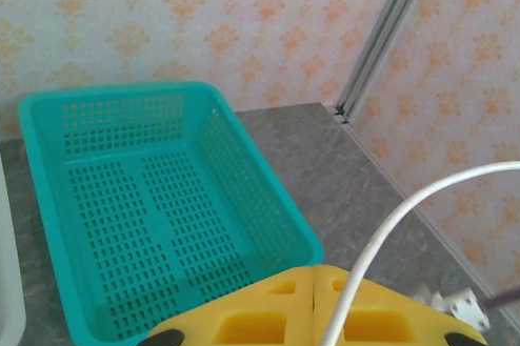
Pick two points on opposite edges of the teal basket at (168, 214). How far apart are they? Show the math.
Real span: about 26.8 cm
Edge pixels: (48, 239), (252, 141)
Span in the image = sqrt((252 - 48)^2 + (239 - 141)^2) = 226 px
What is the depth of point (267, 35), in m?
0.71
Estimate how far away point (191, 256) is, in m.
0.53
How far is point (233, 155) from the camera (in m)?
0.59
